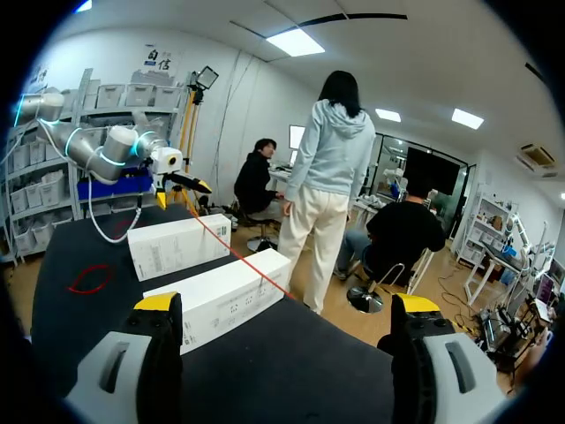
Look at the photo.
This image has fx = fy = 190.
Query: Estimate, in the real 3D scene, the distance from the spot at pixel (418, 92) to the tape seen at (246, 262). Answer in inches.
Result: About 134.3 inches
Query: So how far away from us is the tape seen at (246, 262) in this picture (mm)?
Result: About 318 millimeters
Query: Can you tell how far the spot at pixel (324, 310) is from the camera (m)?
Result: About 1.346 meters
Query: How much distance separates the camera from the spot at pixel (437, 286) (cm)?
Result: About 175.0 centimeters
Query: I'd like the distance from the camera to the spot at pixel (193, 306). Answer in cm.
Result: About 20.8 centimeters
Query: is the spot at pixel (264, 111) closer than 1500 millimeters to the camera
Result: No
